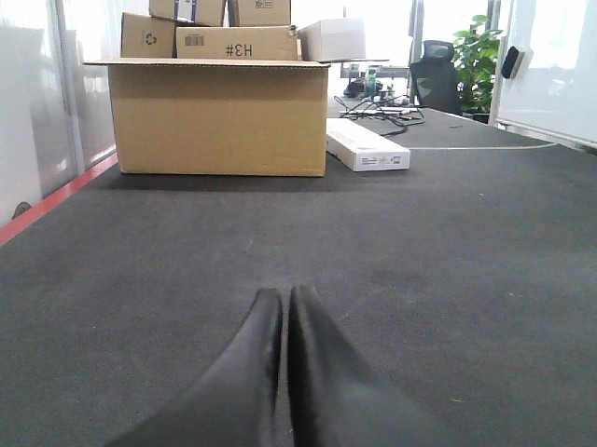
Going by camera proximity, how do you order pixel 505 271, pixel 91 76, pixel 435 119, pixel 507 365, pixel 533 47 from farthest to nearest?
pixel 435 119 > pixel 533 47 > pixel 91 76 > pixel 505 271 > pixel 507 365

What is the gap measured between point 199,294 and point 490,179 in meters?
0.758

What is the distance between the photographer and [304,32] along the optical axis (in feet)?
3.230

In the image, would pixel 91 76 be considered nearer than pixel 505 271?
No

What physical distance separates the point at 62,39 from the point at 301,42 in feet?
1.712

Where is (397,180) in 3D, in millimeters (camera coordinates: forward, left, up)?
(1011, -243, 48)

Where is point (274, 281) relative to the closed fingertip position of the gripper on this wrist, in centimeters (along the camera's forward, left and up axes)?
(42.7, 1.5, -6.5)

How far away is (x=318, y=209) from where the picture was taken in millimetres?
812

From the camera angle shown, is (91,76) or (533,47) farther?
(533,47)

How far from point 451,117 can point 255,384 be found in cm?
210.2

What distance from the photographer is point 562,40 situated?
57.00 inches

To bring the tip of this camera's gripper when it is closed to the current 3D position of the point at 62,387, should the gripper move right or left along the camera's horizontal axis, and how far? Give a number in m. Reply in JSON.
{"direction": "left", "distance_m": 0.181}

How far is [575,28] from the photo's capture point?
1387 millimetres

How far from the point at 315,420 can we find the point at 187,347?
1.262 ft

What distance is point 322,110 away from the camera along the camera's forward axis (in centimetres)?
97.3

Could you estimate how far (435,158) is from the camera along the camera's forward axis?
122.2 cm

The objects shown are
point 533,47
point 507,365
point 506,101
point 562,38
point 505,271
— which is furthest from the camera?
point 506,101

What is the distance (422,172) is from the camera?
107.1cm

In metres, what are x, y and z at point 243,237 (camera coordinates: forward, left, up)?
(0.682, 0.064, -0.053)

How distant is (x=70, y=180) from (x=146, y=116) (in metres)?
0.242

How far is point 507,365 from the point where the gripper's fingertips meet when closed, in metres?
0.363

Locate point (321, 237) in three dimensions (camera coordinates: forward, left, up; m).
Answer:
(0.684, -0.051, -0.052)

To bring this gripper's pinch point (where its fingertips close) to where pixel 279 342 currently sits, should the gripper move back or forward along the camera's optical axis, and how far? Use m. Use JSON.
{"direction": "back", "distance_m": 0.033}

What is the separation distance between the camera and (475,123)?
1856mm

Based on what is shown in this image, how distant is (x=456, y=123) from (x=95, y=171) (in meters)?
1.385

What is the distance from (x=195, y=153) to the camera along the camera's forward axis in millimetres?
1001

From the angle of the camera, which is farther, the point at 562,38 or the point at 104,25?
the point at 562,38
